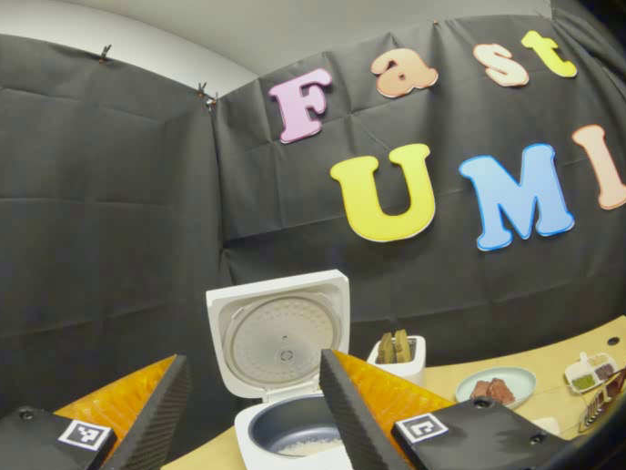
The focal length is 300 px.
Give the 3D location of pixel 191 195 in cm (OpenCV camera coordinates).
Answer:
(-49.9, -18.8, 111.6)

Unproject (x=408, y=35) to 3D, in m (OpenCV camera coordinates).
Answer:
(0.458, -0.899, 0.885)

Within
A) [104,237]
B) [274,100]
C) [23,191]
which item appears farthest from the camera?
[274,100]

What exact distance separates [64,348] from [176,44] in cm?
277.3

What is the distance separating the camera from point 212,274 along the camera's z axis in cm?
113.5

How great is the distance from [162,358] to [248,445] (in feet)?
2.14

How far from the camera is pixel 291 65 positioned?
1.13 m

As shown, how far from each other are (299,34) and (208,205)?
2286 millimetres

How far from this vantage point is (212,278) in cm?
112.4

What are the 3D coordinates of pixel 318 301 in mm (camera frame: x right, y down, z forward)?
(12, 131, 494)

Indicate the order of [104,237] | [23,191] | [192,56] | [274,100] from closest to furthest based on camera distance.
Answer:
[23,191] < [104,237] < [274,100] < [192,56]

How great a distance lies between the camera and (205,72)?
2.15m

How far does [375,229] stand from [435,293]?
0.999 feet

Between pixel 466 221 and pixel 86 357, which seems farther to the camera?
pixel 466 221

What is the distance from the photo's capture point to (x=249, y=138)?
121.7 cm

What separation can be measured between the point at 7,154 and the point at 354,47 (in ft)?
4.41

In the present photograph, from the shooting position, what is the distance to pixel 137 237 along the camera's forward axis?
2.752ft

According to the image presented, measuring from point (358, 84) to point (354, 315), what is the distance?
96.4 centimetres

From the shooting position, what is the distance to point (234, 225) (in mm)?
1212

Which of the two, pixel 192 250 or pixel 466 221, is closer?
pixel 466 221

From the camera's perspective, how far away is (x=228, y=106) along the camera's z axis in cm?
129.8

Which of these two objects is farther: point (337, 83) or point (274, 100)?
point (274, 100)

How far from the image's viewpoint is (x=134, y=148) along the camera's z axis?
879mm
